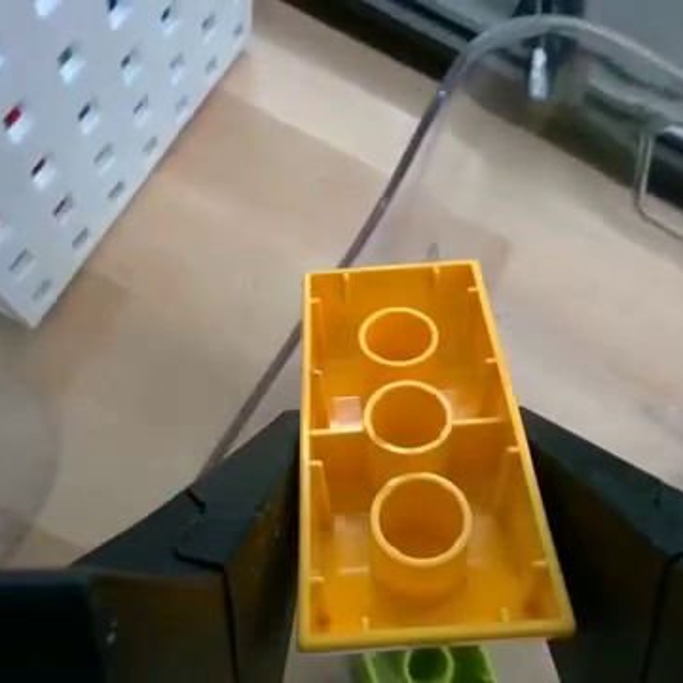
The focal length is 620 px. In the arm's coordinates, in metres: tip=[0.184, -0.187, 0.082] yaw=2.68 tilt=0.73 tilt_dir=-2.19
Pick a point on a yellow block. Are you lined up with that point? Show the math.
Yellow block: pixel (429, 566)
Spot straight below the gripper: (416, 445)
Gap right in the image ≈ -0.005 m (measured in the arm's xy plane; from this camera angle, the point appears right of the landing spot)
Gap up in the image ≈ -0.021 m
Image right, in the arm's axes = (cos(yaw), sin(yaw)) = (cos(2.68), sin(2.68)) = (-0.895, 0.445)
Image up, in the arm's axes = (-sin(yaw), cos(yaw)) = (-0.445, -0.895)
Move = gap right · image right + gap up · image up = -0.005 · (-0.895, 0.445) + (-0.021) · (-0.445, -0.895) = (0.014, 0.017) m
Target = tip + move = (0.184, -0.187) + (0.014, 0.017) = (0.198, -0.170) m
Length of the move = √(0.014² + 0.017²) = 0.022 m
Lined up (within 0.02 m)? 0.022 ≥ 0.02, so no
